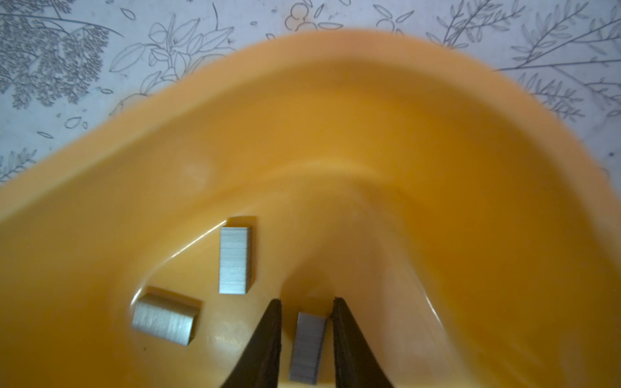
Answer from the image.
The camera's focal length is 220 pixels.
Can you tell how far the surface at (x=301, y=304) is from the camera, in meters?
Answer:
That's 0.097 m.
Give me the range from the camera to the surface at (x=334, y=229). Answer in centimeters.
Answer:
About 9.7 cm.
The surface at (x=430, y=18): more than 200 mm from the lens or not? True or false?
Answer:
false
